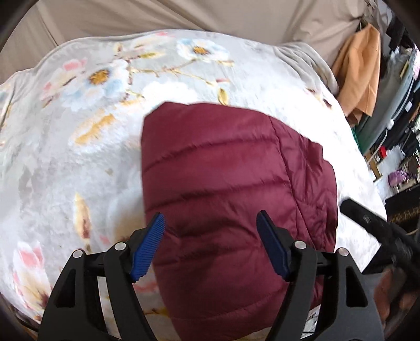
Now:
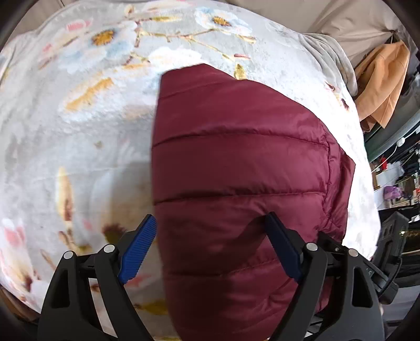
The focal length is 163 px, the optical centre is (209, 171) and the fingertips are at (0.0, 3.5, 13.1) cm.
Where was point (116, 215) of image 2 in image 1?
[130, 228]
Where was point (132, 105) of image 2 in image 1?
[134, 136]
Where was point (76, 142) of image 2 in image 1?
[89, 171]
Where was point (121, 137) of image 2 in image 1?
[128, 163]
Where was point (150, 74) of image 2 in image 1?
[146, 108]
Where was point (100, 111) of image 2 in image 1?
[107, 143]
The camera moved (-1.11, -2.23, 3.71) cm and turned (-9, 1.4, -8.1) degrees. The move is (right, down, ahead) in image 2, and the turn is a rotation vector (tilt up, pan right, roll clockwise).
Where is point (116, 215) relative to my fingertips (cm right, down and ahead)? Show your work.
In image 1: (130, 228)
Lens distortion: large, but it mostly cancels out here
Corrected for the turn = (130, 228) rotated by (9, -1.4, 8.1) degrees = (123, 190)
Parallax in y = 190 - 215 = -25 px
Pixels from centre = 190 - 171 = 19 px
Depth = (focal length * move down - pixels from centre * move ahead) / parallax = (163 * (-2.23) - 19 * 3.71) / (-25) = (-363.49 - 70.49) / (-25) = -433.98 / (-25) = 17.4 cm
Right of the camera ~ -11.6 cm
Down from the camera ~ 5.5 cm
From the fingertips = (right, down, depth) - fingertips = (-11.6, 5.5, 17.4) - (0.0, 3.5, 13.1) = (-11.6, 2.0, 4.3) cm
Would closing now pinch that exact spot? no
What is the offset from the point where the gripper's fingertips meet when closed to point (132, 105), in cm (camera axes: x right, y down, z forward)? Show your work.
In image 1: (134, 136)
Lens distortion: too large to triangulate
Depth ~ 22.3 cm
Right of the camera ~ -12.3 cm
Down from the camera ~ -10.6 cm
From the fingertips = (right, down, depth) - fingertips = (-12.3, -10.6, 22.3) - (0.0, 3.5, 13.1) = (-12.3, -14.1, 9.2) cm
Would closing now pinch that exact spot? no
